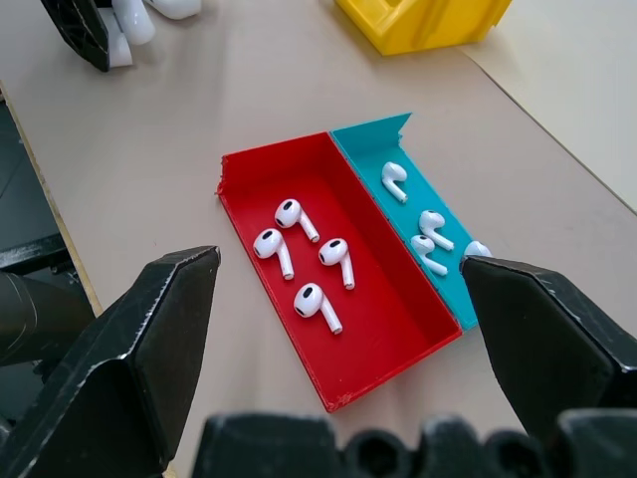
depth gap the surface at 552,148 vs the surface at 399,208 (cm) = 7.4
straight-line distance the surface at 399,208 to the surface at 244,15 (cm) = 23.1
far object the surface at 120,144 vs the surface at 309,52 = surface at 309,52
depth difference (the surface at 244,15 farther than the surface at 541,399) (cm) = 27.5
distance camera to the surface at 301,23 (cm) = 35.8
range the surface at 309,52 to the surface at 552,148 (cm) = 22.9
